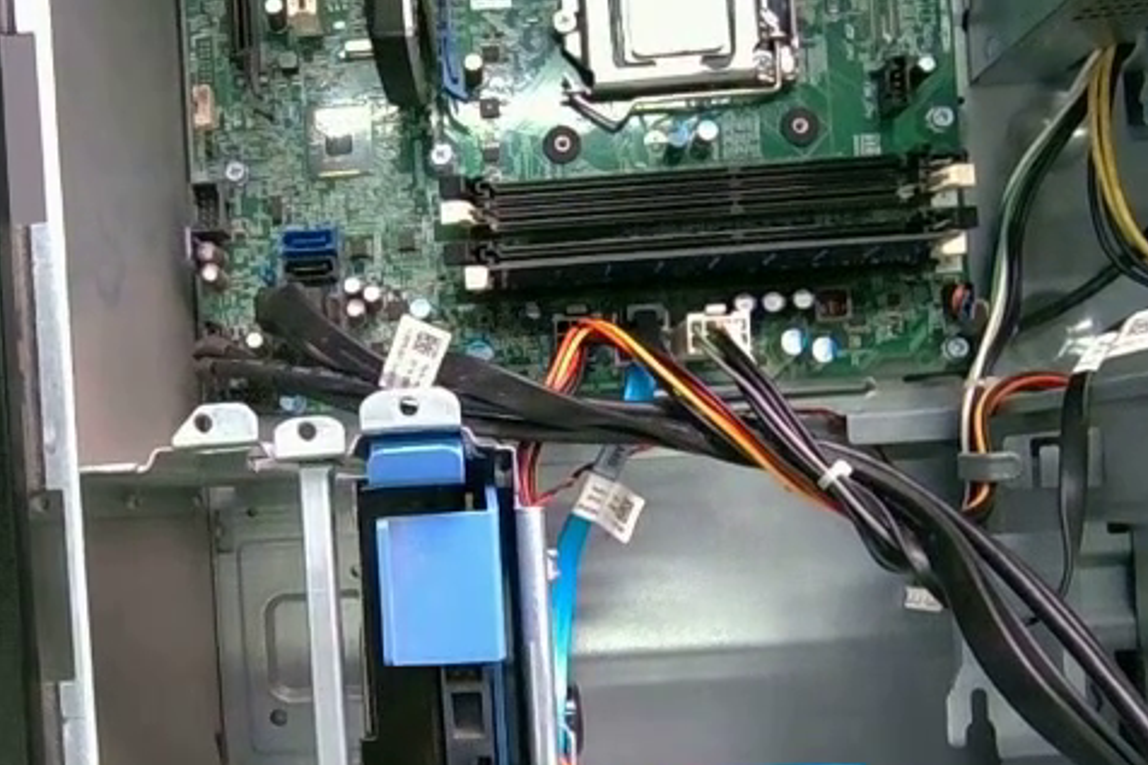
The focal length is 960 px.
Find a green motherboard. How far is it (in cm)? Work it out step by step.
Pixel: (300, 141)
Edge pixels: (191, 147), (961, 147)
Span in pixels = 961 - 191 = 770 px
Actual span ~ 24.4 cm
Distance = focal length * actual span / span in pixels = 960 * 24.4 / 770 = 30.4 cm
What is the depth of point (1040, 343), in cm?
30.6
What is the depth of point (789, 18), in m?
0.30
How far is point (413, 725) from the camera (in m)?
0.17
